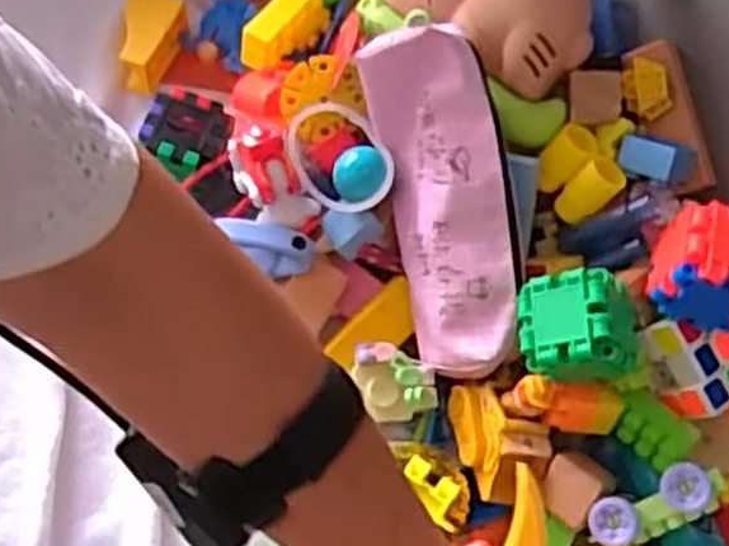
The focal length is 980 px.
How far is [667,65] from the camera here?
0.55m

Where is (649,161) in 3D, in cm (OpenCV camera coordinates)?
(15.6, -6.1, 54.0)

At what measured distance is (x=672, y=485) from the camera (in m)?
0.50

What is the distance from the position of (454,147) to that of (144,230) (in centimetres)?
24.4

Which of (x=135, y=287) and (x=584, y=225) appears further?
(x=584, y=225)

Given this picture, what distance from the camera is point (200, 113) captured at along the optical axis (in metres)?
0.60

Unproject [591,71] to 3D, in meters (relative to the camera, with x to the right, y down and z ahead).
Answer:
(0.128, -0.114, 0.555)

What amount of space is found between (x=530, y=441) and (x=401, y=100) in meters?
0.20

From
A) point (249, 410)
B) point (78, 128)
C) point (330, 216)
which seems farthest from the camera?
point (330, 216)

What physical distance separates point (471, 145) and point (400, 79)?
0.05 meters

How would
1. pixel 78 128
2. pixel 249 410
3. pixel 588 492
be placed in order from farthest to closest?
1. pixel 588 492
2. pixel 249 410
3. pixel 78 128

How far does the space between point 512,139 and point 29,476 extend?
0.33 metres

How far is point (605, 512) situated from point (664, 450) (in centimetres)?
4.7

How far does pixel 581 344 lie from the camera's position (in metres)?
0.49

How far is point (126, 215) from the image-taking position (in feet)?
1.07

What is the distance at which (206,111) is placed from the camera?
1.978 feet

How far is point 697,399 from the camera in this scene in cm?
53.4

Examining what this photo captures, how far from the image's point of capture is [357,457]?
1.265 ft

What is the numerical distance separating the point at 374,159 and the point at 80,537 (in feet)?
0.86

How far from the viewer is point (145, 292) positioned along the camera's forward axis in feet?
1.09

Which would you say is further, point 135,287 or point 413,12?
point 413,12

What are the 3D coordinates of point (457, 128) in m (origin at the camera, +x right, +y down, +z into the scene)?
(0.050, -0.078, 0.527)

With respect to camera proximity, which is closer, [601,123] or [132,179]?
[132,179]
